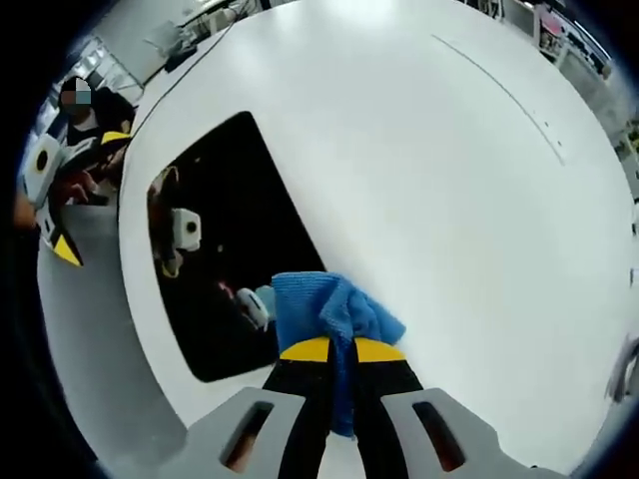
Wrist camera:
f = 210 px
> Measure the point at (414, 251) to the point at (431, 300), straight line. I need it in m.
0.038
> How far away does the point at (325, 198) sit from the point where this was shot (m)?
0.155
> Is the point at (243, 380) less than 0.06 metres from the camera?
no
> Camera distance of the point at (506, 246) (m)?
0.134
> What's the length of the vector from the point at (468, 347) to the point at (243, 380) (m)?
0.184
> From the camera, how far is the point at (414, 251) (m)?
0.142
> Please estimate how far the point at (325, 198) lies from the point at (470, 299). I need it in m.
0.135
